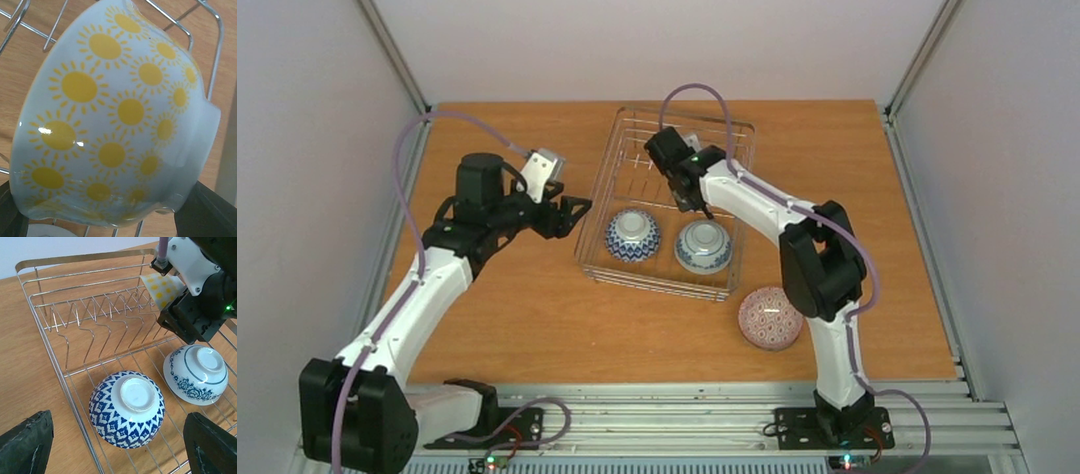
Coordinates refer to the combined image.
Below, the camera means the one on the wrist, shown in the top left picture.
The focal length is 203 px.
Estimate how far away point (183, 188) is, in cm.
7.4
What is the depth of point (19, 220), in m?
0.080
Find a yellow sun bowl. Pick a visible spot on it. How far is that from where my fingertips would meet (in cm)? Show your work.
Where the fingertips would meet: pixel (101, 183), depth ≈ 9.5 cm
Yellow sun bowl: pixel (111, 119), depth ≈ 6.3 cm
Ahead = object depth - fingertip depth = 6.3 - 9.5 = -3.2 cm
Right of the fingertips ≈ 0.3 cm
Down from the fingertips ≈ -3.2 cm
Total distance = sqrt(ahead^2 + right^2 + down^2) = sqrt((-3.2)^2 + 0.3^2 + (-3.2)^2) = 4.5 cm
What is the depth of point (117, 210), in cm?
7.3
